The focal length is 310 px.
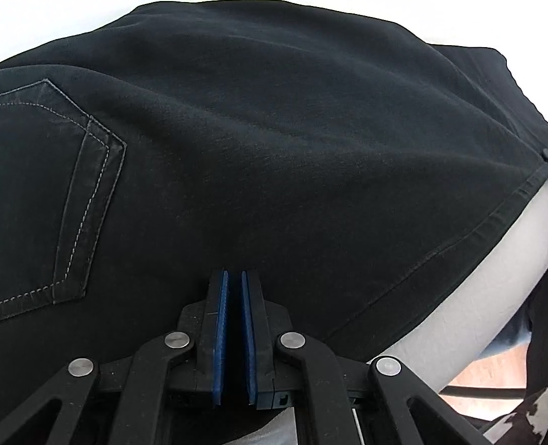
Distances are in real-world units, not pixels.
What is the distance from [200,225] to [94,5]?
0.28 m

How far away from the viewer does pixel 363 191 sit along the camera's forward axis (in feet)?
0.49

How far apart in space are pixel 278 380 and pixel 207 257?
6.8cm

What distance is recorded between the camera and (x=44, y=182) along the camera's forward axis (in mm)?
114

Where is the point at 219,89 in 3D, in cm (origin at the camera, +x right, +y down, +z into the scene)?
(-2.8, -7.0, 15.3)

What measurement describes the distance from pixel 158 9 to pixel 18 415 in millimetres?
234

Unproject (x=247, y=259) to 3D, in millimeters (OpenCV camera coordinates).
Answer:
(-11, 15, 129)

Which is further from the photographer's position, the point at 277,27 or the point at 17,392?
the point at 277,27

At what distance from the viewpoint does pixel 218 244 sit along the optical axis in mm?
128

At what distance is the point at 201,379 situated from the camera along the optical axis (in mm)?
67

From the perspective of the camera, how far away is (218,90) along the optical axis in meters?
0.15

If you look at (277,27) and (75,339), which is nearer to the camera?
(75,339)

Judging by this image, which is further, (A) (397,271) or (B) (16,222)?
(A) (397,271)

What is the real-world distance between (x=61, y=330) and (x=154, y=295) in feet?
0.14

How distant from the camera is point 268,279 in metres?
0.13

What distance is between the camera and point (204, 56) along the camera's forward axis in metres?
0.16

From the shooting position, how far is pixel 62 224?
0.11 meters

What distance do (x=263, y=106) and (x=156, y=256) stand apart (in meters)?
0.09

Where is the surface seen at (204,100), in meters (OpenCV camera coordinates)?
(-0.035, -0.063, 0.148)

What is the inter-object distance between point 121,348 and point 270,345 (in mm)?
67

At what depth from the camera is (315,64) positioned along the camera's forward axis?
0.562 ft
